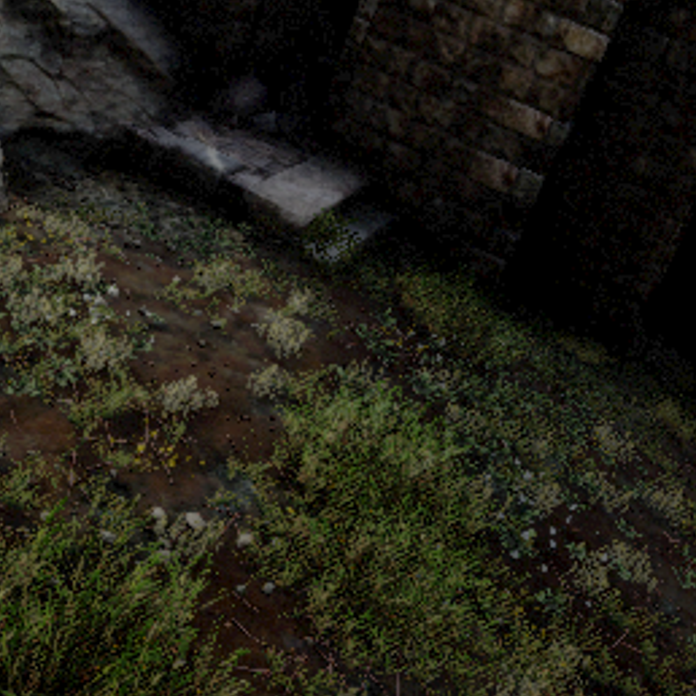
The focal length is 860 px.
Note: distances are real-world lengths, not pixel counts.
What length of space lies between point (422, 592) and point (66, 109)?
7003 mm

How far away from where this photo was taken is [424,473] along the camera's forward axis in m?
6.88

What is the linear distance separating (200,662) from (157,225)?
546 cm

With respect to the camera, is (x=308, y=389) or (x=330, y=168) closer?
(x=308, y=389)

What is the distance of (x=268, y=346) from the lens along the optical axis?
807cm

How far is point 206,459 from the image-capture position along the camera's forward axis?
6.52 m

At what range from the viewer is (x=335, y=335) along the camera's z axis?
8.80 meters

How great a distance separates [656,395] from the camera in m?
11.6

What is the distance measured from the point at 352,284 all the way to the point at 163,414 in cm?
404

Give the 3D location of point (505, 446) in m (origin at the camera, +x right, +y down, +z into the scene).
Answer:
(1.49, 0.84, 8.39)

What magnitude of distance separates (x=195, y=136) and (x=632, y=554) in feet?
23.2

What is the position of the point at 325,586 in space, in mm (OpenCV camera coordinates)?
(-114, 1335, 5629)

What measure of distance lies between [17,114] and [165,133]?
1.97 meters

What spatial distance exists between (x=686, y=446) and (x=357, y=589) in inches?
243

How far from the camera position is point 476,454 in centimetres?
817

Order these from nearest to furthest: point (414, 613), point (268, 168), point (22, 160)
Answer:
point (414, 613)
point (22, 160)
point (268, 168)

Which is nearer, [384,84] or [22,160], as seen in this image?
[22,160]

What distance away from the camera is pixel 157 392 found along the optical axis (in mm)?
6729

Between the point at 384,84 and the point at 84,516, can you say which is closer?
the point at 84,516

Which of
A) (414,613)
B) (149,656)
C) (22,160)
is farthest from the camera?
(22,160)

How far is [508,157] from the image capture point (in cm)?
1121

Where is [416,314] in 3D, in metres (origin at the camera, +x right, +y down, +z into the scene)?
(0.79, -0.45, 9.89)

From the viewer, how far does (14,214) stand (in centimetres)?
837
